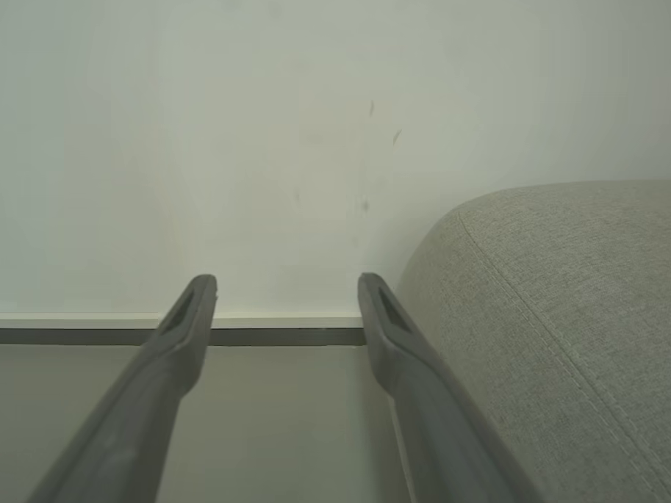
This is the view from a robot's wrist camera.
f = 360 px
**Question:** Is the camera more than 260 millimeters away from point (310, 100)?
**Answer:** Yes.

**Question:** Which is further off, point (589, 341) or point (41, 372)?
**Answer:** Point (41, 372).

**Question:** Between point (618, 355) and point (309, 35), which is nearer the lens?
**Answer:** Point (618, 355).

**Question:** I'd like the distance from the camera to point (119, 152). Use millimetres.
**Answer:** 417 millimeters.

